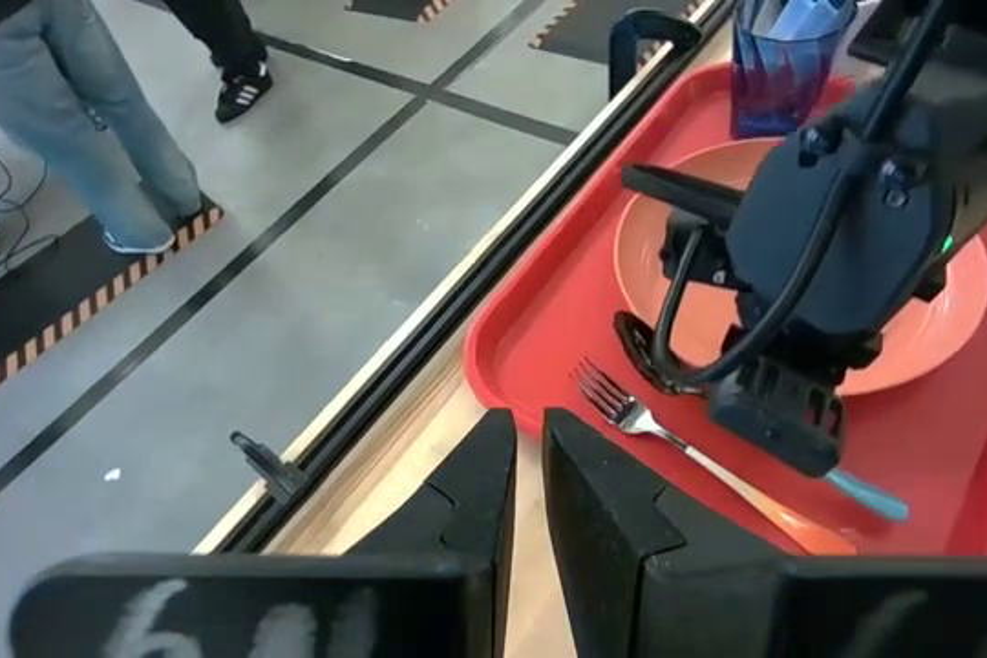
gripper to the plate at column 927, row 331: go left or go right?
right
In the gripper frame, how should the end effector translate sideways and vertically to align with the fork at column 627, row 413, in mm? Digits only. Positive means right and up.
(+94, -141)
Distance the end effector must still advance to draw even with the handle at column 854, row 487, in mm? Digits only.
212
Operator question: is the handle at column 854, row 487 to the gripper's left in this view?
No
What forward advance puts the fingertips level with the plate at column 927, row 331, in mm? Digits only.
273
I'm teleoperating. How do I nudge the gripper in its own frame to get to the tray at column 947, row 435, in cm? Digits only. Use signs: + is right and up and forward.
(+28.7, -13.3, +23.3)
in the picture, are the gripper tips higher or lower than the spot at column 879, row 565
Higher
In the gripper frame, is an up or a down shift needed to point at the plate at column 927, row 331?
down
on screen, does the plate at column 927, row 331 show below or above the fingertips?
Above
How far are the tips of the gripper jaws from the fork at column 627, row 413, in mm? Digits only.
327
